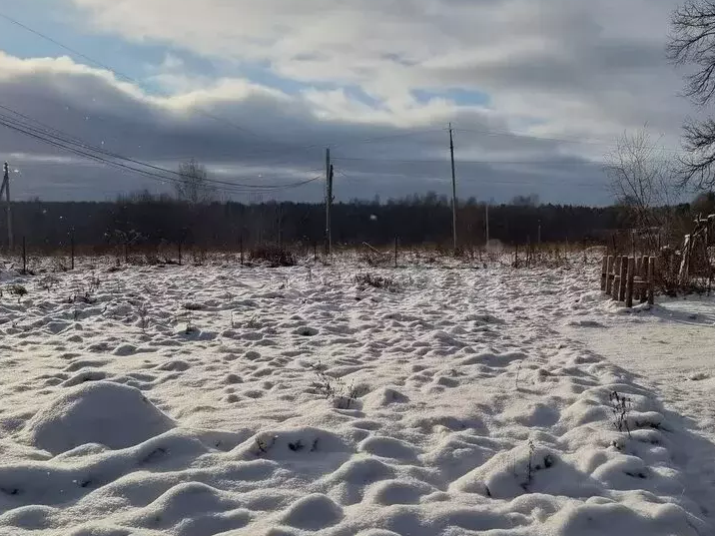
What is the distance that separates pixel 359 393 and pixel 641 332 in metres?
4.96

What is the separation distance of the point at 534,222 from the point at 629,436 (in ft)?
200

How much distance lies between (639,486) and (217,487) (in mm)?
2337

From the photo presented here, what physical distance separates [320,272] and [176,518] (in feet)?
47.0

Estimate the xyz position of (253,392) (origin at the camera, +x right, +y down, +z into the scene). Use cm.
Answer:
(-86, 104, 525)

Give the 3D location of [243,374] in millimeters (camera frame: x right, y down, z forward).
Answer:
(-1052, 993, 5864)

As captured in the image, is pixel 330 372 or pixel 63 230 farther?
pixel 63 230

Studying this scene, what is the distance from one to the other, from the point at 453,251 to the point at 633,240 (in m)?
11.0

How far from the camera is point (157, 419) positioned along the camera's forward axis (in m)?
4.33

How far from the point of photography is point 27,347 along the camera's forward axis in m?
7.13

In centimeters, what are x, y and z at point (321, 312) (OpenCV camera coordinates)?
(-55, 69, 962)

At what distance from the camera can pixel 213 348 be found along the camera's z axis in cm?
709

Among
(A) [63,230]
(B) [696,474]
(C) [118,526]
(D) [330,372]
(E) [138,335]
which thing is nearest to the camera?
(C) [118,526]

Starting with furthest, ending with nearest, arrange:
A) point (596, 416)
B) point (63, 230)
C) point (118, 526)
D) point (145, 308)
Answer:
point (63, 230) > point (145, 308) > point (596, 416) > point (118, 526)

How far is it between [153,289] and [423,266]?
33.5 feet

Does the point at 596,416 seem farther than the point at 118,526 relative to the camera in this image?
Yes

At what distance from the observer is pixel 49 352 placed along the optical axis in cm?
688

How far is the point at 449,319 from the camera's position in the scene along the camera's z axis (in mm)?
9025

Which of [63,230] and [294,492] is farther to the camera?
[63,230]

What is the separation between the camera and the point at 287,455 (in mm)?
3865

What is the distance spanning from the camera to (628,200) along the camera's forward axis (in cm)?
1659

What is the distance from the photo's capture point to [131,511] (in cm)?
313

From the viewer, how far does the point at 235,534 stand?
114 inches
